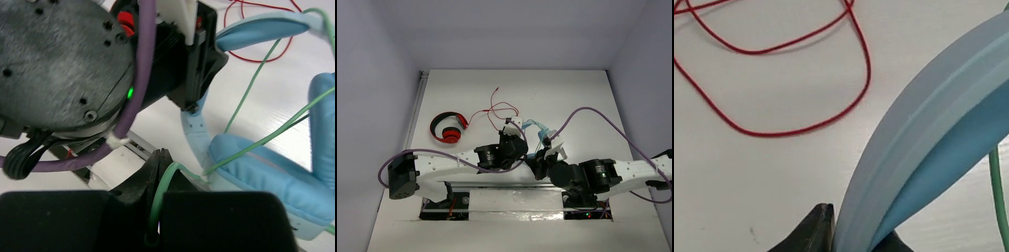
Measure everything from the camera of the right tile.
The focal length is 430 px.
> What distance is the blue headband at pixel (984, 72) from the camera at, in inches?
3.8
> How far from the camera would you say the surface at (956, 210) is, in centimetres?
31.2
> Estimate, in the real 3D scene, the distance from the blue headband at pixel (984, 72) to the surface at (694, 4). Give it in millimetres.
356
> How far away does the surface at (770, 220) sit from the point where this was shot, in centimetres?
32.0
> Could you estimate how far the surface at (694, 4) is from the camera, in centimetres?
39.8
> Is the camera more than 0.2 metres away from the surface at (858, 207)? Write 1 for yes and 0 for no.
0
